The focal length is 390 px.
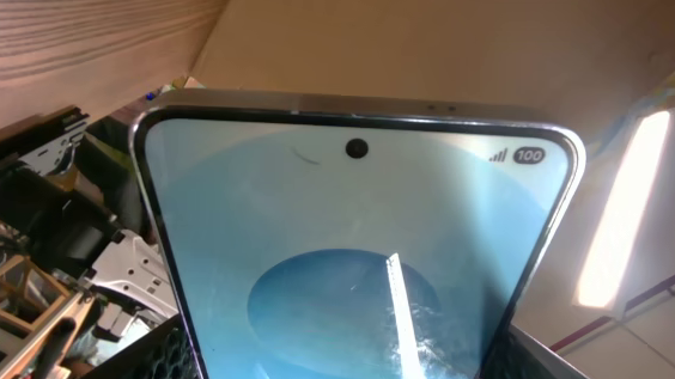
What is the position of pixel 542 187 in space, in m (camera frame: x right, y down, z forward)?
(0.034, 0.000, 0.063)

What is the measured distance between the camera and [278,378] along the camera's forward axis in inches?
3.54

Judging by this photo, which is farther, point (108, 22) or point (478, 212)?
point (108, 22)

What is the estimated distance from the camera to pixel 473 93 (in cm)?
80.6

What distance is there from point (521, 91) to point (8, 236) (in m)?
0.874

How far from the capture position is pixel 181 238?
0.232 feet

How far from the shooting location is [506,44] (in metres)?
0.747

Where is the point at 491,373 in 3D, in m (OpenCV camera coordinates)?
(0.034, 0.041, 0.085)

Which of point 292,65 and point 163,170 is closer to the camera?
point 163,170

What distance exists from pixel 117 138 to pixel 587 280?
2529mm

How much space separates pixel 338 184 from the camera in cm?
6.4

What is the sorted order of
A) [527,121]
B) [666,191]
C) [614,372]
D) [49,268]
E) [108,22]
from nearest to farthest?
[527,121] → [49,268] → [108,22] → [666,191] → [614,372]

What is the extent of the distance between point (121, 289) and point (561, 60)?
2.721ft

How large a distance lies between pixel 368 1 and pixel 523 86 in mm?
355

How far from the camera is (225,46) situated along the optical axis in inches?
33.22

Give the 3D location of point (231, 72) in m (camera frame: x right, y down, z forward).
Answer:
(-0.236, -0.262, 0.873)

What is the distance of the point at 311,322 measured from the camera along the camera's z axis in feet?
0.263

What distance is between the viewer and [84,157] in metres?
1.593

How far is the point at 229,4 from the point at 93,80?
1.220 feet

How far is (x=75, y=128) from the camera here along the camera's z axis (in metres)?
0.522

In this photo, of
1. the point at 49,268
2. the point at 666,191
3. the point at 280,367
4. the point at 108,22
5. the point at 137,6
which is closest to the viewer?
the point at 280,367

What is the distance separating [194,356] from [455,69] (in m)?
0.798
